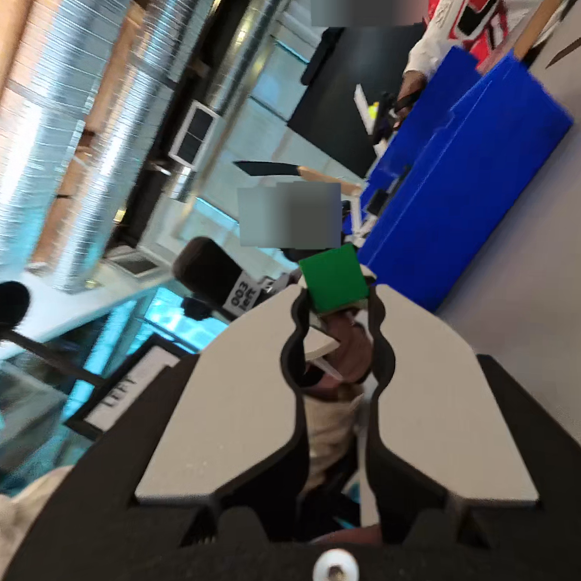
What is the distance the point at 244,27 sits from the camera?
4.331 m

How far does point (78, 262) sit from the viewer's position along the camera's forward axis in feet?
12.691

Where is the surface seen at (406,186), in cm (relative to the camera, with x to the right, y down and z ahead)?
(19.3, -16.6, 59.6)

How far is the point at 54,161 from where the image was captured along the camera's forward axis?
2.992 meters

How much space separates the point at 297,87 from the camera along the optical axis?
16.587 ft

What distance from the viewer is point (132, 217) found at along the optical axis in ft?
17.106

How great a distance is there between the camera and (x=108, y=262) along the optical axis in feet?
15.970

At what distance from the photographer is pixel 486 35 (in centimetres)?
113.9

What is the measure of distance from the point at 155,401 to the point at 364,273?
192 millimetres

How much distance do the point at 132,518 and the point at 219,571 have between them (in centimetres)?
2.0

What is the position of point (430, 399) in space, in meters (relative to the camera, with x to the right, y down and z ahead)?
(0.031, 0.024, 0.076)

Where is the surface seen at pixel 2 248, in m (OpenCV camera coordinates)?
(-2.020, -0.271, 3.031)

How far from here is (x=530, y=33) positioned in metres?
0.720

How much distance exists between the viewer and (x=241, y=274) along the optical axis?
35.7 cm

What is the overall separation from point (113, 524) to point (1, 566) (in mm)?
373
